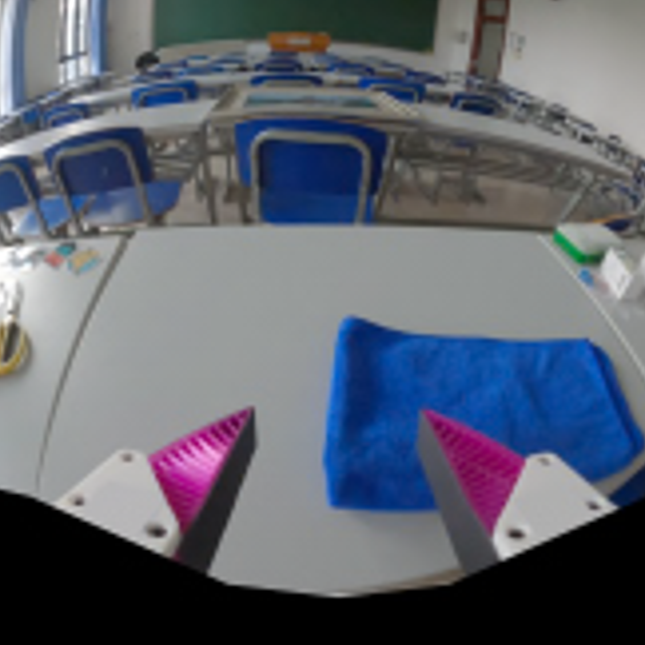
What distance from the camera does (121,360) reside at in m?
0.27

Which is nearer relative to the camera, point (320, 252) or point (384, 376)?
point (384, 376)

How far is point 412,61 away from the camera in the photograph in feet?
16.75

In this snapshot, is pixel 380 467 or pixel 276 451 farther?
pixel 276 451

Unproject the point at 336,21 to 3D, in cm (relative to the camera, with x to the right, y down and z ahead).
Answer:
(17.4, -524.2, 442.0)

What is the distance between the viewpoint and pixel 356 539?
0.19 metres

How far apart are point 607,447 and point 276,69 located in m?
2.75

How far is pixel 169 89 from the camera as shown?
55.17 inches

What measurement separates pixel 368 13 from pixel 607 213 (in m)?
5.26

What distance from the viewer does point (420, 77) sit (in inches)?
86.15

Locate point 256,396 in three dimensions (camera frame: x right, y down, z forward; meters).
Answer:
(-0.050, 0.057, 0.261)

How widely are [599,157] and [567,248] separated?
4.443 ft

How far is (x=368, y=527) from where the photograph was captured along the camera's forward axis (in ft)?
0.64

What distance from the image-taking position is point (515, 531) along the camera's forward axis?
0.07 m

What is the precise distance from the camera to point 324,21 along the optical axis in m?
4.41

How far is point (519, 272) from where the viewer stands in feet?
1.29

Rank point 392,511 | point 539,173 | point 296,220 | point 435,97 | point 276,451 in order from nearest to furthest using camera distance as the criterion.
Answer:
point 392,511
point 276,451
point 296,220
point 539,173
point 435,97

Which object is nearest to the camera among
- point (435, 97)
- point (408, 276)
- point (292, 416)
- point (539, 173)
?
point (292, 416)

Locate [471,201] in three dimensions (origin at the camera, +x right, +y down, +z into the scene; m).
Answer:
(1.111, -0.884, 2.311)

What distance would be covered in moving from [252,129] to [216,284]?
0.58 meters

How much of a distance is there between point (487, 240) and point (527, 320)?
0.523 ft

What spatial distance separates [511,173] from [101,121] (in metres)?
1.75

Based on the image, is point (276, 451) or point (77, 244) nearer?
point (276, 451)
